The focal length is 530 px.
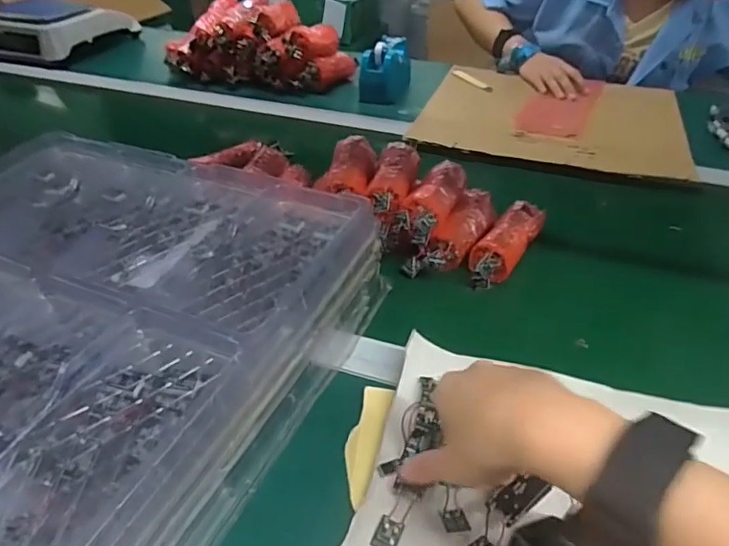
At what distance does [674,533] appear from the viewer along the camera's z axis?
0.18 m

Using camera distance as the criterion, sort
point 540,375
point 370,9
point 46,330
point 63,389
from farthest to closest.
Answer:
point 370,9
point 46,330
point 63,389
point 540,375

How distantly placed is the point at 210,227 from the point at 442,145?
383 millimetres

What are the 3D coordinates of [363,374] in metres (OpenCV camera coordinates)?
(-0.001, 0.085, 0.444)

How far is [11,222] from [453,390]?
420 mm

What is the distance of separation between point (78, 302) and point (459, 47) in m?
1.96

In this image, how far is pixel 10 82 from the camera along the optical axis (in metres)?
1.12

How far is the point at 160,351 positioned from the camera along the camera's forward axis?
1.219 ft

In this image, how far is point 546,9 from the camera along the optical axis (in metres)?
0.96

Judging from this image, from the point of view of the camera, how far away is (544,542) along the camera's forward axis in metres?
0.21

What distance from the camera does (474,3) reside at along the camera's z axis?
1.03m

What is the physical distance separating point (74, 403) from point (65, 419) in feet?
0.04

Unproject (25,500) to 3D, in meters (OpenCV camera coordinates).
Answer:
(-0.181, 0.122, 0.295)

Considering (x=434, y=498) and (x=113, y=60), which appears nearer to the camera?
(x=434, y=498)

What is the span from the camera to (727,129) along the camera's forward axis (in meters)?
0.77

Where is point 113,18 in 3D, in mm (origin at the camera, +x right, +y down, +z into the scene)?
(-503, -510, 1095)

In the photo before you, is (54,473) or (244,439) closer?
(54,473)

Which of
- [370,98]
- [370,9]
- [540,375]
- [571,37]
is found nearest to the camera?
[540,375]

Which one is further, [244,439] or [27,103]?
[27,103]

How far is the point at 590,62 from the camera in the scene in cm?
98.9

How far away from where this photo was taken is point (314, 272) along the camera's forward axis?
42.3 cm

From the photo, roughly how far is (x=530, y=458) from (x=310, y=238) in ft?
0.97

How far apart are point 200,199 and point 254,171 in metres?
0.12
